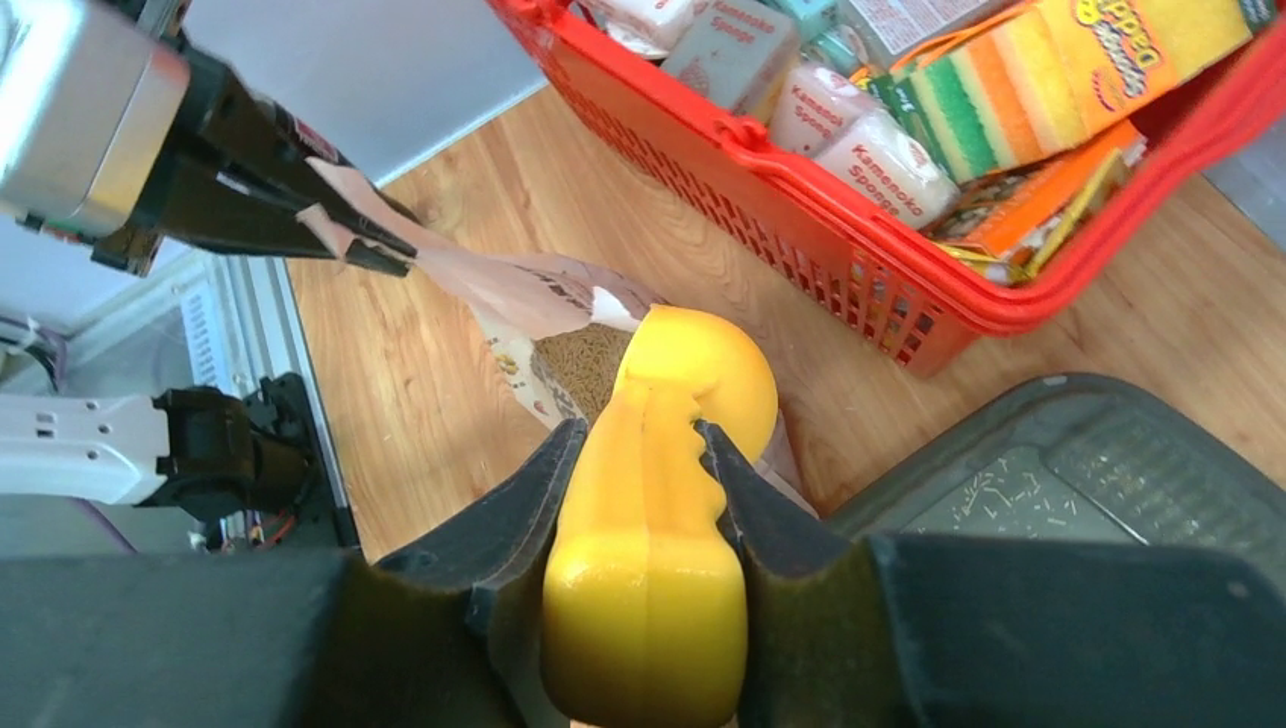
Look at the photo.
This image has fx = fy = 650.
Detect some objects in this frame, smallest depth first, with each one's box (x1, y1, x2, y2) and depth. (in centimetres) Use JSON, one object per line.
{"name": "sponge pack", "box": [874, 0, 1277, 182], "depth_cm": 32.1}
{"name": "red plastic basket", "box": [488, 0, 1286, 376], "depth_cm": 33.3}
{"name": "orange snack packet", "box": [928, 121, 1143, 259], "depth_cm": 34.0}
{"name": "white wrapped soap bar", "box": [816, 109, 958, 229], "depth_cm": 35.9}
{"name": "dark gray plastic tray", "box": [828, 375, 1286, 592], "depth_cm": 36.2}
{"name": "white wrapped soap bar", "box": [770, 62, 883, 156], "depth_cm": 43.6}

